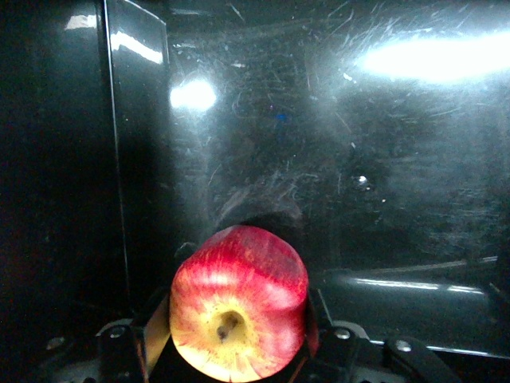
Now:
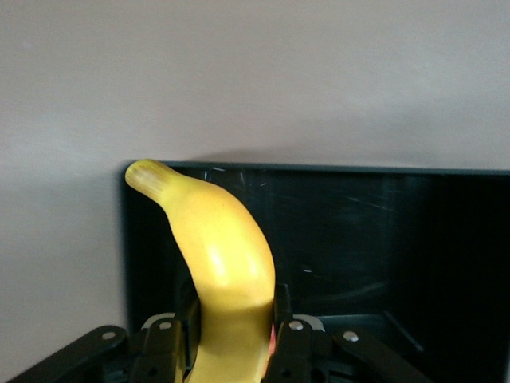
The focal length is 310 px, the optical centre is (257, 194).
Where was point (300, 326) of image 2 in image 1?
on the gripper
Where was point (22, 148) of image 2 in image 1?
out of view
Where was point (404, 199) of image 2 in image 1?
out of view
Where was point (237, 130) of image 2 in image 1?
out of view
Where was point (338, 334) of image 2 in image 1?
on the gripper
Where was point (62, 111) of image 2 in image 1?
out of view
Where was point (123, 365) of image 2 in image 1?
on the gripper
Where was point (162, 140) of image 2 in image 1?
out of view
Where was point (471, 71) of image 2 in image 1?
out of view
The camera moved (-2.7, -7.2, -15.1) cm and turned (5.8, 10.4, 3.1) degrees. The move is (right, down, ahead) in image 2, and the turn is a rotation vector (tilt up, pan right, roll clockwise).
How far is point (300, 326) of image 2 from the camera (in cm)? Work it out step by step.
Same point in image 1: it moves with the camera, so can't triangulate
Depth ≈ 11.7 cm
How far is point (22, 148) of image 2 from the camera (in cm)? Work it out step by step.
Same point in image 1: out of view, so can't triangulate
Depth ≈ 29.7 cm
